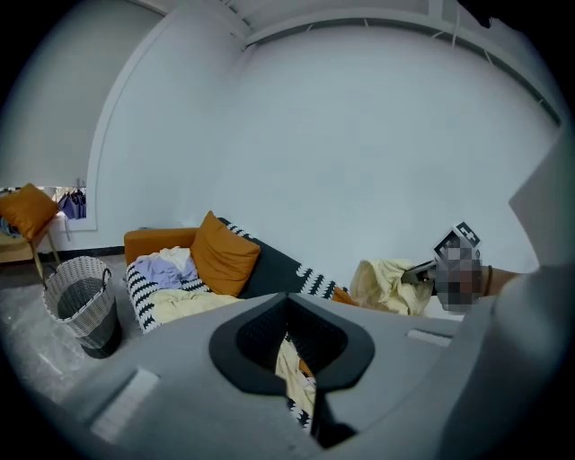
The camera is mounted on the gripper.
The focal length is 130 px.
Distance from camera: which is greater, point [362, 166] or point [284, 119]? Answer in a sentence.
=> My answer is point [284, 119].
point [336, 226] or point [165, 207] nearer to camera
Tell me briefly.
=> Going with point [336, 226].
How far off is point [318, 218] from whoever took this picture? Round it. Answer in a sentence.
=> Its depth is about 67 centimetres.
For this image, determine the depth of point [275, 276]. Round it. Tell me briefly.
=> About 71 centimetres.
